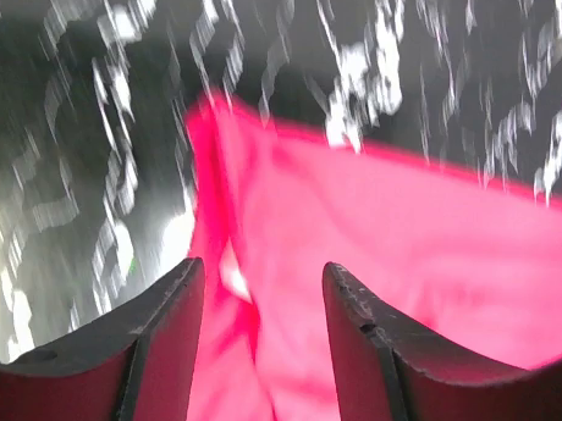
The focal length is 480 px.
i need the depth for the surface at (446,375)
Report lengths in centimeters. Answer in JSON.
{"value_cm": 6.4}

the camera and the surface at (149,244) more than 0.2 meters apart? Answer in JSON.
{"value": true}

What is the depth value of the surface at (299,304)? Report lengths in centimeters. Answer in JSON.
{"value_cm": 34.8}

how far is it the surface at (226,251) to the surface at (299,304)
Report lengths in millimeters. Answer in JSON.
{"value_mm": 69}

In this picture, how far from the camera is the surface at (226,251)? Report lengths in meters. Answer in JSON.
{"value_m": 0.323}

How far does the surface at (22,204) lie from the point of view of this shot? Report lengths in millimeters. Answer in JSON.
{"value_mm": 281}

